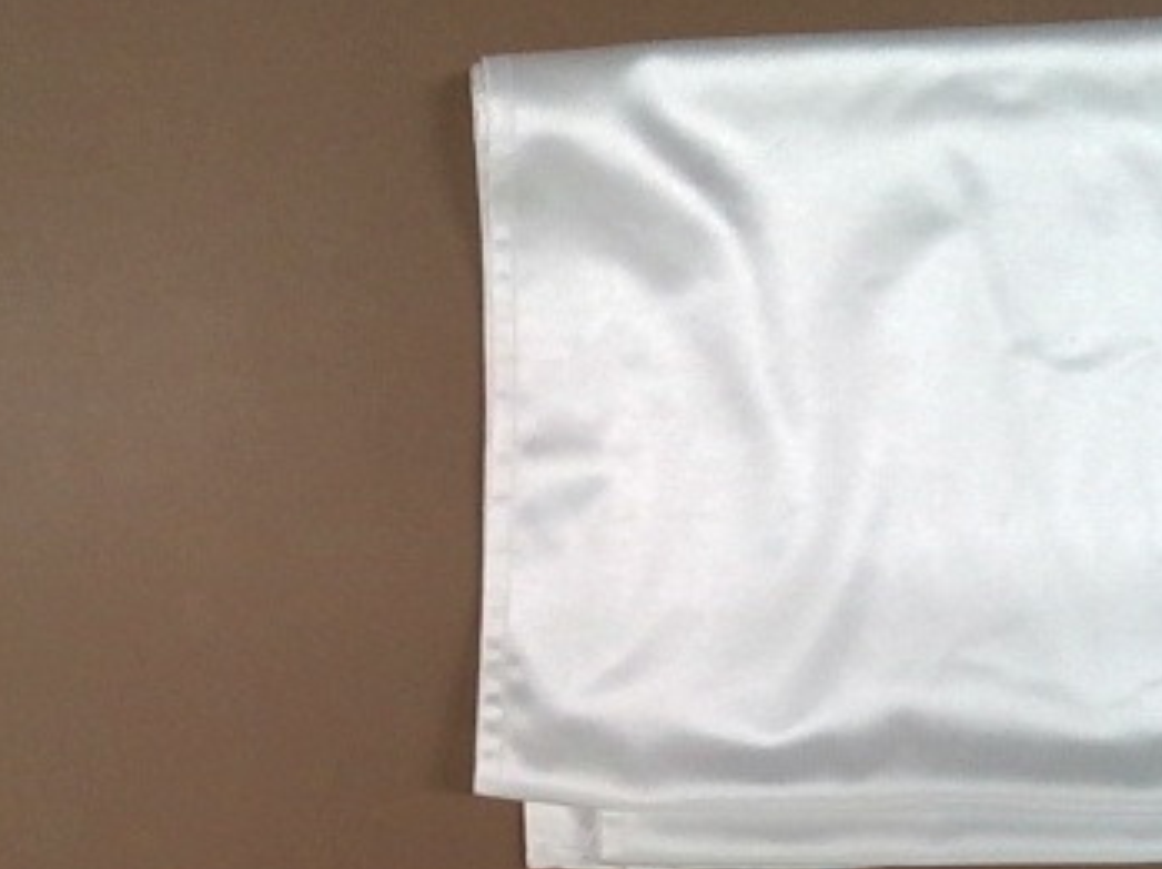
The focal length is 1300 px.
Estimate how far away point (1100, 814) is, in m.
0.56
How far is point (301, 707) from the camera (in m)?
0.58
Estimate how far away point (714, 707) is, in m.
0.56
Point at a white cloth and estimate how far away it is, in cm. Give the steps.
Position in the image: (973, 397)
Edge pixels: (965, 30), (969, 859)
Apparent size = sqrt((969 - 965)^2 + (859 - 30)^2) = 829 px
Physical size ≈ 35.1 cm
Distance from the camera = focal length * physical size / apparent size = 1300 * 35.1 / 829 = 55.0 cm
